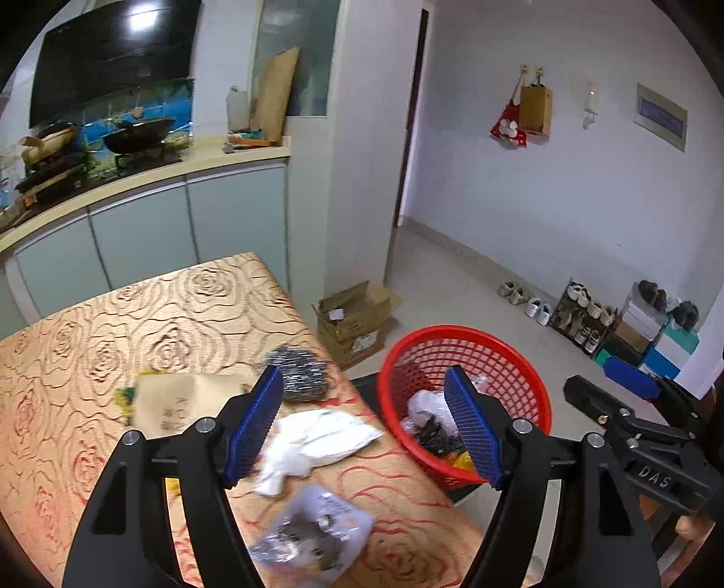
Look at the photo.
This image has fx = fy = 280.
The range from the camera to the steel-wool ball at (296, 373) is 21.7 cm.
Looking through the camera, the crumpled white tissue at (316, 441) is about 18.4 cm away.
The picture puts the kitchen counter at (135, 181) at a depth of 59.4 cm.
In the comparison between the shoe rack at (583, 317) and the gold rose-patterned cloth at (181, 317), the closer to the camera is the gold rose-patterned cloth.
For the tan paper bag at (181, 403) versus the point at (345, 255), closer to the camera is the tan paper bag at (181, 403).
